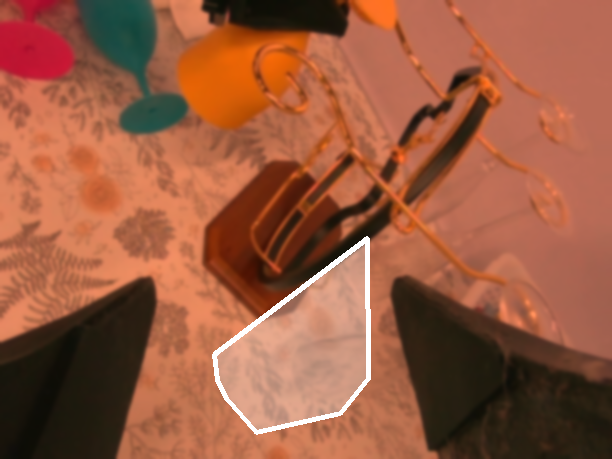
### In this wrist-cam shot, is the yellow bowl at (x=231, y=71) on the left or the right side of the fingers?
Left.

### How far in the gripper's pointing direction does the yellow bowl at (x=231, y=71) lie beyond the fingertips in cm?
22.3cm.

